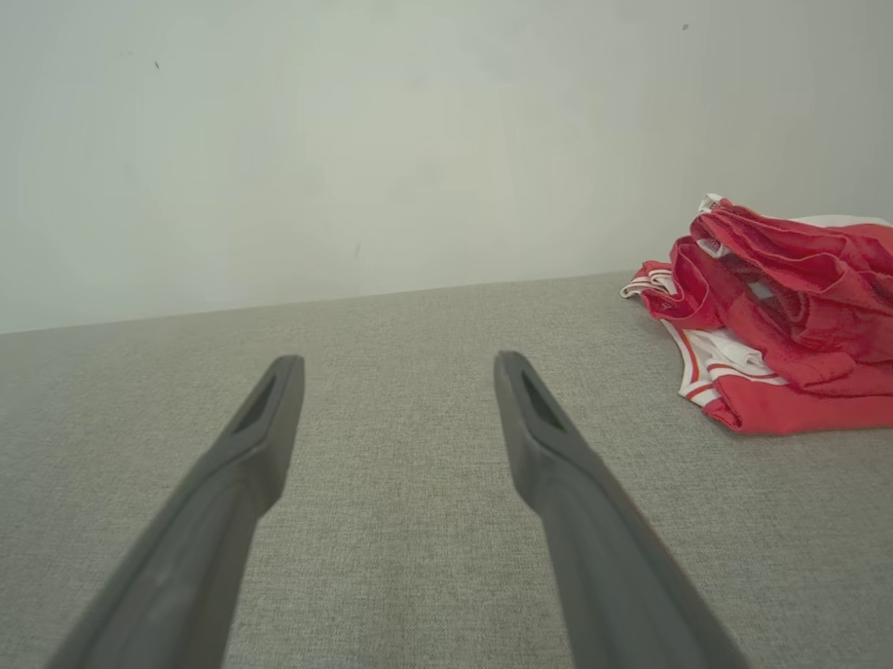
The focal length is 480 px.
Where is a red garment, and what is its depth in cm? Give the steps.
Pixel: (889, 324)
Endpoints: (839, 228), (839, 427)
Size in the image = 427 - 228 = 199 px
True size ~ 10.3 cm
Depth = focal length * true size / size in the image = 480 * 10.3 / 199 = 24.8 cm
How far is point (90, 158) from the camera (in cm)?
59.4
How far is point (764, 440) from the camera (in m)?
0.238
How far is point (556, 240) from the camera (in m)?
0.605
